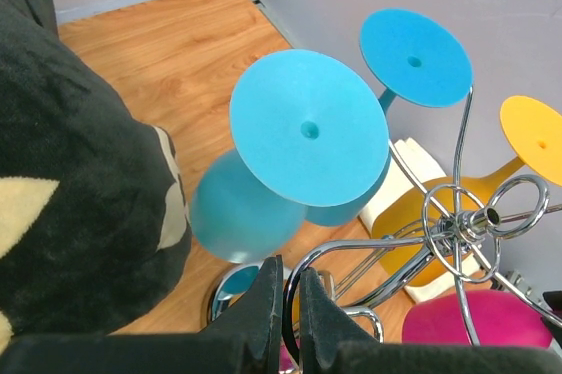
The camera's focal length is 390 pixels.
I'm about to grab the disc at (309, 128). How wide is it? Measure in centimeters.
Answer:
7.4 centimetres.
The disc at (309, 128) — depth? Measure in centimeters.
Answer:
17.5 centimetres.
